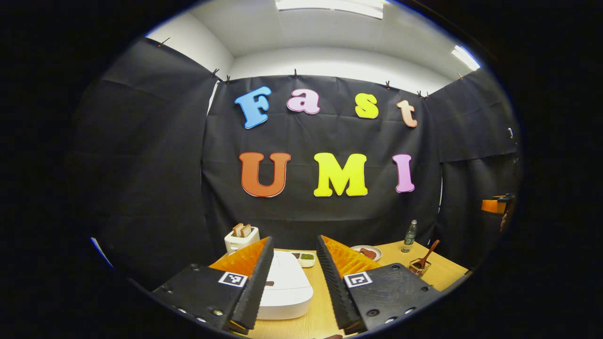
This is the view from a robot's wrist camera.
**Along the viewing direction, how far away is the spot at pixel (178, 178)?
a: 166.8 cm b: 63.3 cm c: 102.8 cm d: 39.0 cm**
b: 63.3 cm

**Determine whether the spot at pixel (354, 243) or the spot at pixel (195, 120) is closer to the camera.
a: the spot at pixel (354, 243) b: the spot at pixel (195, 120)**
b: the spot at pixel (195, 120)

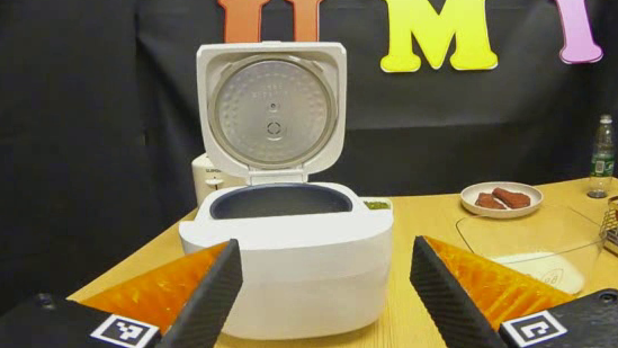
**Along the viewing direction, how far away is the spot at pixel (451, 134)?
a: 43.8 cm b: 451.7 cm c: 207.5 cm d: 95.3 cm**
d: 95.3 cm

**Determine whether the spot at pixel (286, 203) or the spot at pixel (410, 139) is closer to the camera.
a: the spot at pixel (410, 139) b: the spot at pixel (286, 203)**
b: the spot at pixel (286, 203)

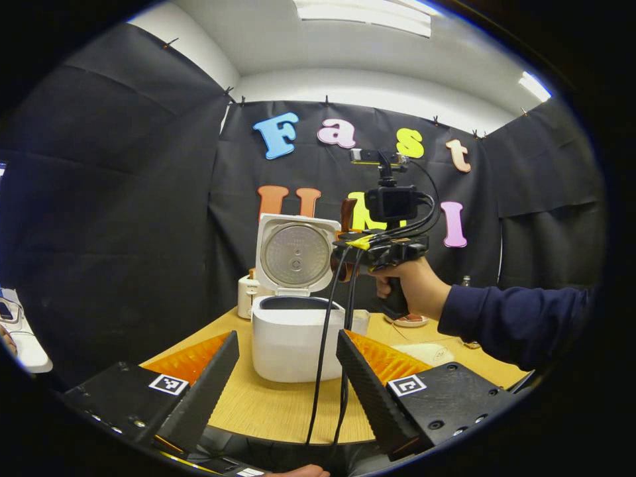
**Along the viewing direction, how far away is the spot at pixel (244, 218)?
a: 100.0 cm b: 53.0 cm c: 188.7 cm d: 28.1 cm**
a: 100.0 cm

**Determine whether the spot at pixel (472, 275) or the spot at pixel (467, 305) is closer to the camera.
a: the spot at pixel (467, 305) b: the spot at pixel (472, 275)**
a: the spot at pixel (467, 305)

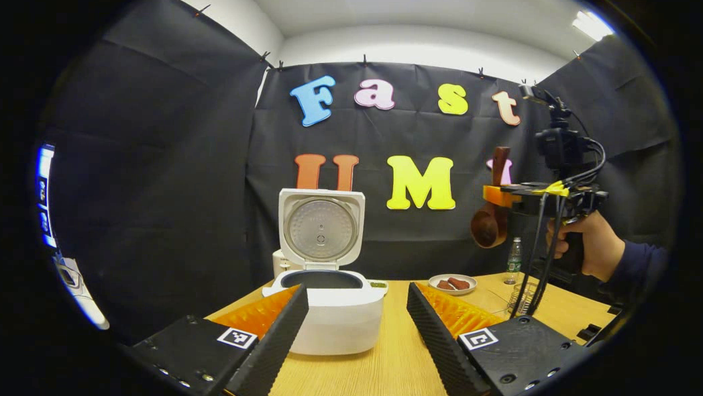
**Along the viewing direction, how far away is the spot at pixel (458, 266)?
a: 47.9 cm b: 24.8 cm c: 92.9 cm**
c: 92.9 cm

**Determine whether the spot at pixel (335, 280) or the spot at pixel (518, 112) is closer to the camera.
a: the spot at pixel (518, 112) b: the spot at pixel (335, 280)**
b: the spot at pixel (335, 280)

